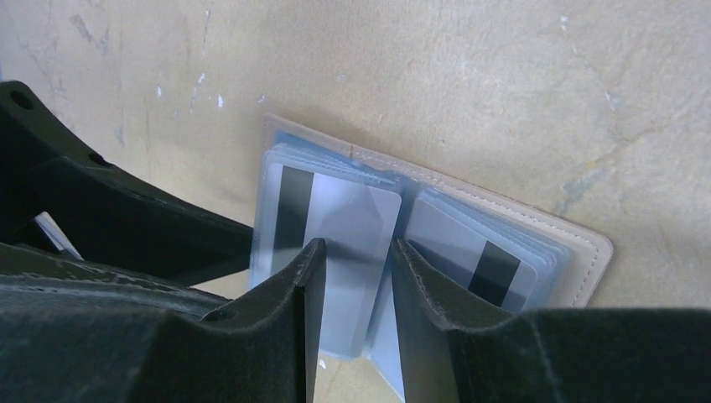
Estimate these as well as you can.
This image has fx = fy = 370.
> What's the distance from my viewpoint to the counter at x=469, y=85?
127 millimetres
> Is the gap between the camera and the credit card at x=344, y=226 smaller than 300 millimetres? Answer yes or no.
yes
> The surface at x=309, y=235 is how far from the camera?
146 millimetres
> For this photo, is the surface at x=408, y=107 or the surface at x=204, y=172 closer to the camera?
the surface at x=408, y=107
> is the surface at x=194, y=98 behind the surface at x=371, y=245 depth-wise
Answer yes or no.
yes
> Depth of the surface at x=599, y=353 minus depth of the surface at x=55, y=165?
-104 millimetres
